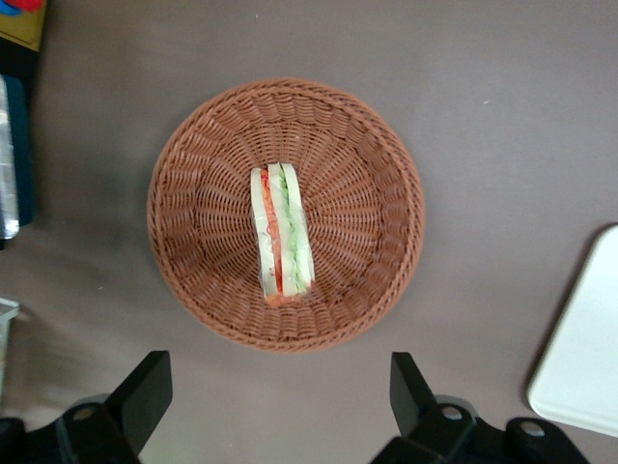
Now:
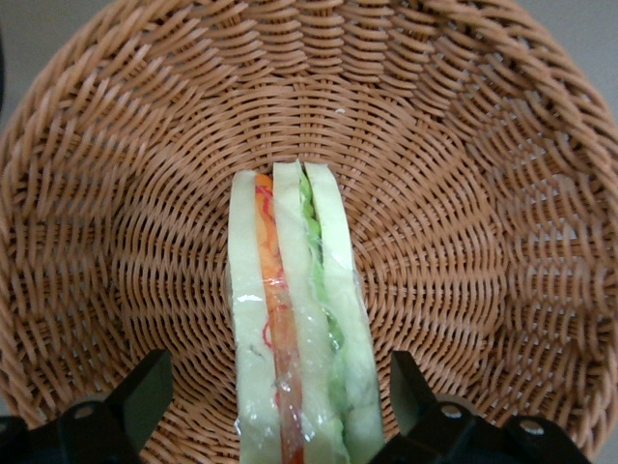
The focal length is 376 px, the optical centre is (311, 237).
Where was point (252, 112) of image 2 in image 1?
[257, 140]
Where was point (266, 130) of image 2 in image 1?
[263, 148]
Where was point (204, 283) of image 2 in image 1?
[240, 220]
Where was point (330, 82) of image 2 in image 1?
[292, 124]
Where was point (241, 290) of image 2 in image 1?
[258, 215]
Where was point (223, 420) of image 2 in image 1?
[252, 286]
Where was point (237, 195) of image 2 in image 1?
[253, 179]
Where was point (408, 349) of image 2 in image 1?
[336, 246]
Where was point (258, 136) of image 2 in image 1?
[260, 151]
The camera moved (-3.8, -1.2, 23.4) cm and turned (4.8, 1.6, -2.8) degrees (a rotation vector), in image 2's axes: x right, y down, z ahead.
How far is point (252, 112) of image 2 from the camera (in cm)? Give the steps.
Same point in image 1: (257, 140)
Lens distortion: small
Without the rotation = (257, 140) rotated by (-4.8, -1.6, 2.8) degrees = (251, 170)
Parallax in y = 170 - 112 = 58 px
Pixels from centre = 170 - 237 = -67 px
Depth = (focal length * move down - pixels from centre * move ahead) / parallax = (376 * (-1.2) - (-67) * 23.4) / 58 = (-451.2 - (-1567.8)) / 58 = 1116.6 / 58 = 19.3 cm
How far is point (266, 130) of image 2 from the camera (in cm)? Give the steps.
Same point in image 1: (263, 148)
Lens distortion: small
Without the rotation = (263, 148) rotated by (-4.8, -1.6, 2.8) degrees = (257, 178)
Parallax in y = 178 - 130 = 48 px
Pixels from centre = 178 - 237 = -59 px
Depth = (focal length * move down - pixels from centre * move ahead) / parallax = (376 * (-1.2) - (-59) * 23.4) / 48 = (-451.2 - (-1380.6)) / 48 = 929.4 / 48 = 19.4 cm
